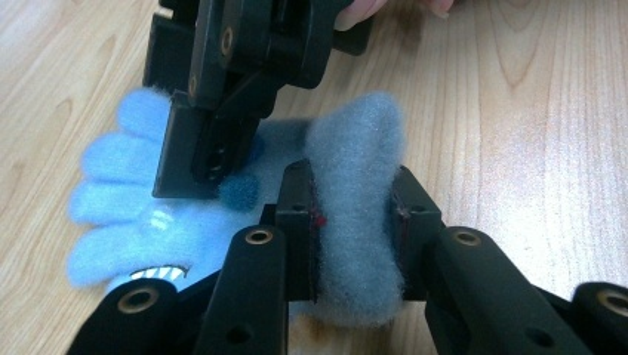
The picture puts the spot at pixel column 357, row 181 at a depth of three inches.
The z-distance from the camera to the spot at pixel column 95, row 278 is four inches.
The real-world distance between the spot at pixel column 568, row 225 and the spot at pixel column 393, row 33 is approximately four inches.
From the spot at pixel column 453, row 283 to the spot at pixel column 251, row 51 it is two inches.
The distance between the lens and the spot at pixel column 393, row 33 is six inches.
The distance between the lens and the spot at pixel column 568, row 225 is four inches.
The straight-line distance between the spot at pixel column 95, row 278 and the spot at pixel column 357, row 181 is three inches.
